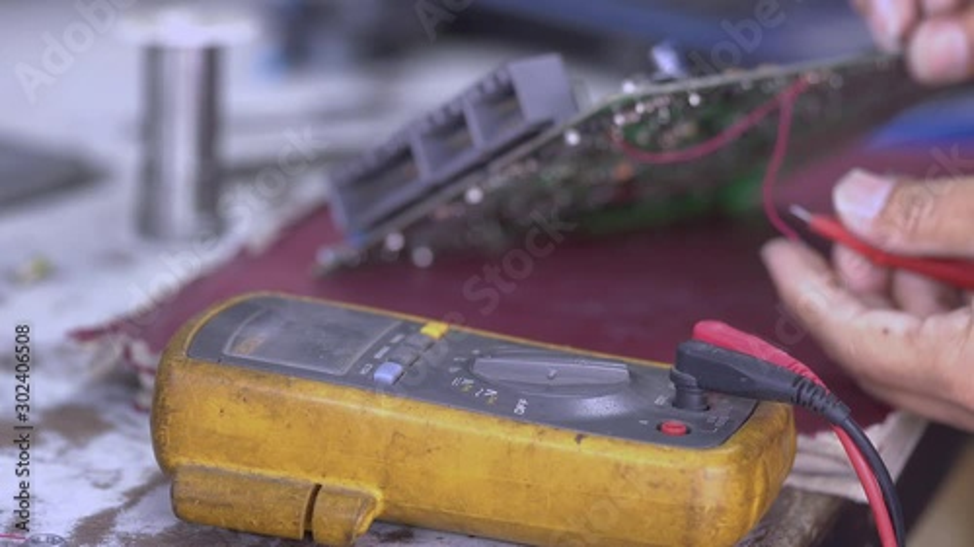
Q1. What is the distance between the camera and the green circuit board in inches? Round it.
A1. 30 inches

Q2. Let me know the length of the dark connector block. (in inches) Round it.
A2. 4 inches

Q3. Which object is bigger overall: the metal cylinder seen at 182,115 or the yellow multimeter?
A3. The yellow multimeter

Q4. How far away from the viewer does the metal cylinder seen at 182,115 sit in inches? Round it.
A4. 31 inches

